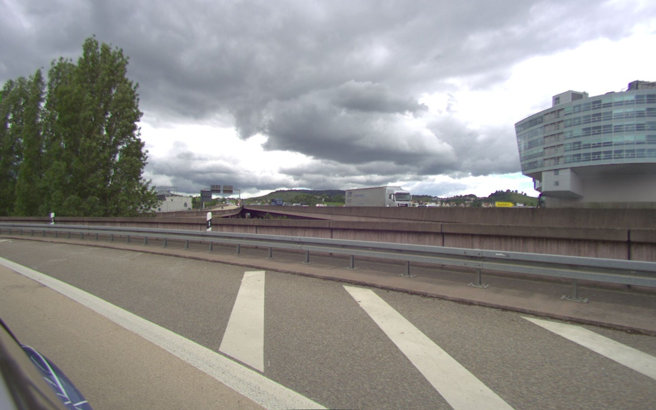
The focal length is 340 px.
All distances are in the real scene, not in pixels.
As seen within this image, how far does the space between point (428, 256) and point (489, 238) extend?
1.48 metres

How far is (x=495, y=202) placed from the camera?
49533 millimetres

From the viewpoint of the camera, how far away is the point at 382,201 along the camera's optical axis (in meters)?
45.8

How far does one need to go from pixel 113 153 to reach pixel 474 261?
37.7 m

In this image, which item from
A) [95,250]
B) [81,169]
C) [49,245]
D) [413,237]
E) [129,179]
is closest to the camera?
[413,237]

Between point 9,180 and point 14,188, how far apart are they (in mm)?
1097

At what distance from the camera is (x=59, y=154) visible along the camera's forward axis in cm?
3021

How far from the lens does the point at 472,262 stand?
18.0 ft

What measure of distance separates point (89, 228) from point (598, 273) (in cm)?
1691

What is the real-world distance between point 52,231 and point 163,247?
8.42 metres

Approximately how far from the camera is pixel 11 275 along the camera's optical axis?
26.0 feet

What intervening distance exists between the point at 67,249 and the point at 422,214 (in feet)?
63.4

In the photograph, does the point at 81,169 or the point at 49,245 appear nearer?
the point at 49,245

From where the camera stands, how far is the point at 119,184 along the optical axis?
30.2 meters

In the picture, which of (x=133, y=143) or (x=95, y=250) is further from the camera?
(x=133, y=143)

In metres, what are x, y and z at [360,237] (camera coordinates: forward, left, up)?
(8.41, -0.93, -0.81)

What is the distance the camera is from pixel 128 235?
41.9ft

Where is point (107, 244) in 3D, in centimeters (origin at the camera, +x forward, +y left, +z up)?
(1367, 866, -159)

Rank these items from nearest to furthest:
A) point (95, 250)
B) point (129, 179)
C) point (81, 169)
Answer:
point (95, 250) → point (81, 169) → point (129, 179)

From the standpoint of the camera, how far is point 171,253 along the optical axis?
10679 mm

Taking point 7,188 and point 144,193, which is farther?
point 7,188

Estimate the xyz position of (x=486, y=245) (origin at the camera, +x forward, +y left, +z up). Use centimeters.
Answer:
(656, -313, -78)

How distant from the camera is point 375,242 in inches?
260
